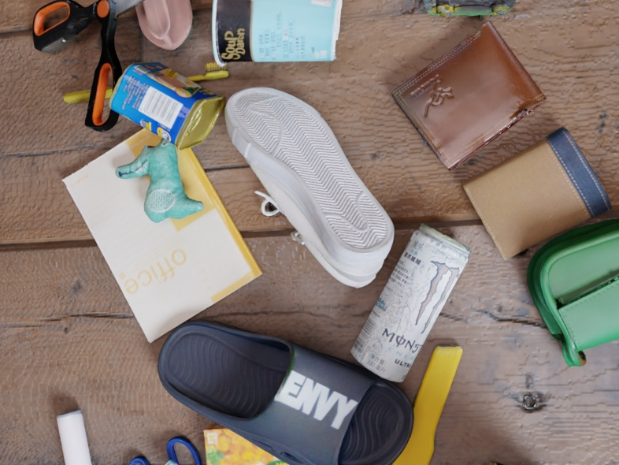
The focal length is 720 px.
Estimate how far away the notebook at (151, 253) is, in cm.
77.8
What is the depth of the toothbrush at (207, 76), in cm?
79.3
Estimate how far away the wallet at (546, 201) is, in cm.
69.8
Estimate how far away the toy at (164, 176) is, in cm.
76.3
